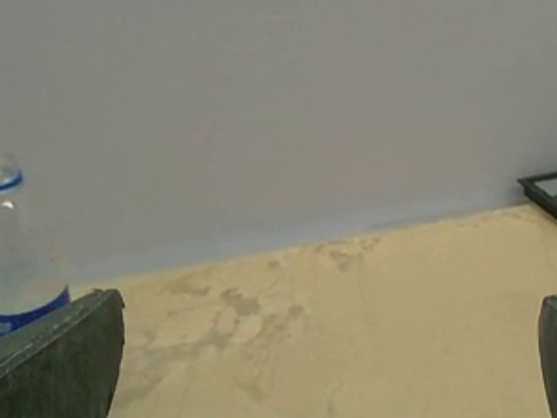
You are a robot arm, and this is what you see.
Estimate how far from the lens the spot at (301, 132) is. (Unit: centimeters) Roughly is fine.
I'd say 75 centimetres.

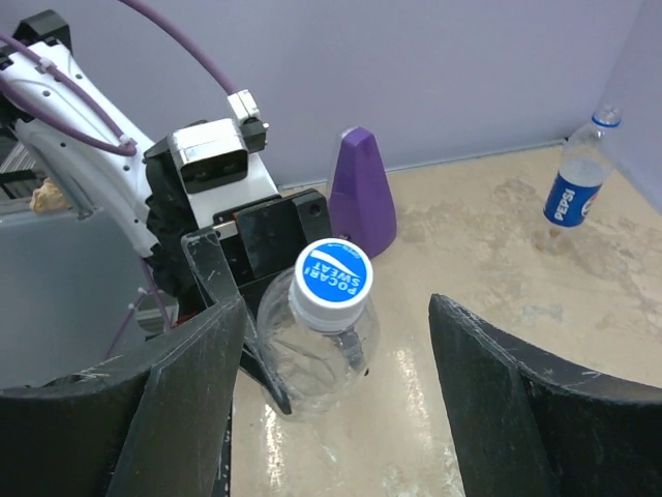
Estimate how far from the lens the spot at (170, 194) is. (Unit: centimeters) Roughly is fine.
I'd say 34 centimetres.

